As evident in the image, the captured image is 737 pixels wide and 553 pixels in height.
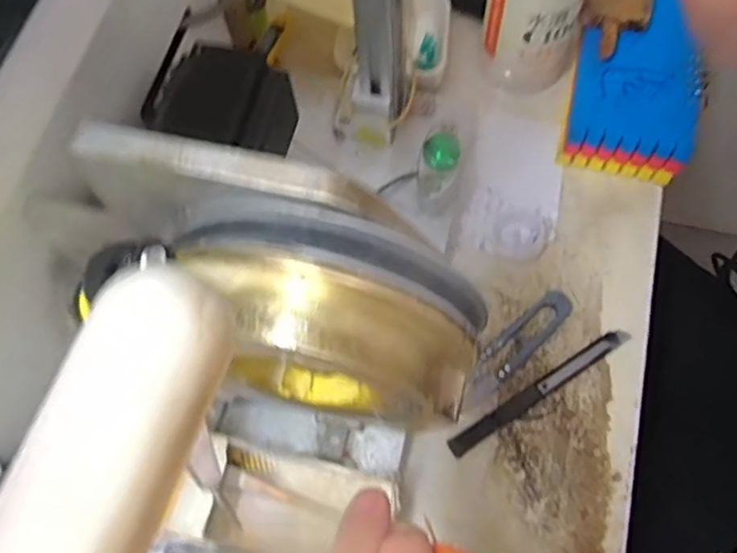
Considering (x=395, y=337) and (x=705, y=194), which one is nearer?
(x=395, y=337)

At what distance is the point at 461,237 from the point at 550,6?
0.149 metres

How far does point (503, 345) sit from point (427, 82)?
0.186 metres

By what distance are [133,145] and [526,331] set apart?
0.853 ft

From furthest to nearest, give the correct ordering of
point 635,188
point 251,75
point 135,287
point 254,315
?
1. point 635,188
2. point 251,75
3. point 254,315
4. point 135,287

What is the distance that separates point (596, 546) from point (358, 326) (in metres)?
0.231

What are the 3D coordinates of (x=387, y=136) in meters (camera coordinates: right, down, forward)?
(0.013, -0.089, 0.399)

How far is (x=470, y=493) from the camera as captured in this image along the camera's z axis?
0.336 metres

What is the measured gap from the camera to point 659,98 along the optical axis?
1.283 feet

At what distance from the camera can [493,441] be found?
1.142ft

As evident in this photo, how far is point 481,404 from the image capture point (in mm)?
355

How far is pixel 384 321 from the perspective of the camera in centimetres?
19.1

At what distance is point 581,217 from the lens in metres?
0.402

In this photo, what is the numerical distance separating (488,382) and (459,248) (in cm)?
9.2

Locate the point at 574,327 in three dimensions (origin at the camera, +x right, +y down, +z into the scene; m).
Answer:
(0.130, 0.032, 0.374)

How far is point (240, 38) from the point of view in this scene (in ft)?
1.494

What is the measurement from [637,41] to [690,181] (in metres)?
0.628

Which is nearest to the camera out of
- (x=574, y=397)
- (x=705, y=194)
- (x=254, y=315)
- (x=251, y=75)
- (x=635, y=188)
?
(x=254, y=315)

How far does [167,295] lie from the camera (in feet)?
0.340

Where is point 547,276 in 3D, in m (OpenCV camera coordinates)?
(0.116, 0.000, 0.387)

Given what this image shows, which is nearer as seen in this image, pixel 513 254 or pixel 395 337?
pixel 395 337

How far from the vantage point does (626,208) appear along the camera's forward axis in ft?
1.341

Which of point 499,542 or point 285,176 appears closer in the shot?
point 285,176
